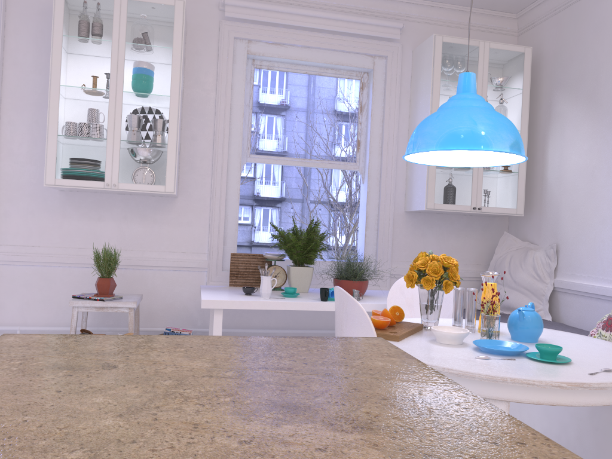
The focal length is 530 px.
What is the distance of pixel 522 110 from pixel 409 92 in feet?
2.90

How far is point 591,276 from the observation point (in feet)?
11.6

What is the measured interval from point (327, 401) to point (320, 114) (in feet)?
12.7

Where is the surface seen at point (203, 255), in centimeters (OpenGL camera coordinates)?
(-77, -20, -398)

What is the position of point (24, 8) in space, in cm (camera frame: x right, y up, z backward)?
(-197, 155, -372)

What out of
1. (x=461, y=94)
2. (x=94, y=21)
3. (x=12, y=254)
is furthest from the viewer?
(x=12, y=254)

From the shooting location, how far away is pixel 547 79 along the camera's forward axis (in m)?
4.10

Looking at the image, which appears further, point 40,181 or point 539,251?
point 539,251

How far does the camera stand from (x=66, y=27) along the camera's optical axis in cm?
340

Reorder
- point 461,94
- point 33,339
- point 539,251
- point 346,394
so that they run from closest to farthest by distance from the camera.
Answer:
point 346,394, point 33,339, point 461,94, point 539,251

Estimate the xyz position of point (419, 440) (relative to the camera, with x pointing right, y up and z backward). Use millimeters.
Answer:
(108, -201, -505)

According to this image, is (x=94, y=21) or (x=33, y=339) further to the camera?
(x=94, y=21)

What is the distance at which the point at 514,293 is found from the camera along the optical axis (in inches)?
158

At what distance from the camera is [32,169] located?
3734mm

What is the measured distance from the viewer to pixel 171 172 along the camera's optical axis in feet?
11.6

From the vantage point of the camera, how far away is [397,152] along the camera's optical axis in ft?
14.1

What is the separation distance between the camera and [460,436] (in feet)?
1.70

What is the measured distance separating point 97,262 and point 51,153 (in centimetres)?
76

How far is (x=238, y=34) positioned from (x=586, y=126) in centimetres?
259

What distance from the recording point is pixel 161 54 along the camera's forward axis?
352 centimetres

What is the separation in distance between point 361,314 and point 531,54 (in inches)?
129

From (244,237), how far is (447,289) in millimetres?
5358

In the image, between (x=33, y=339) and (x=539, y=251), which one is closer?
(x=33, y=339)
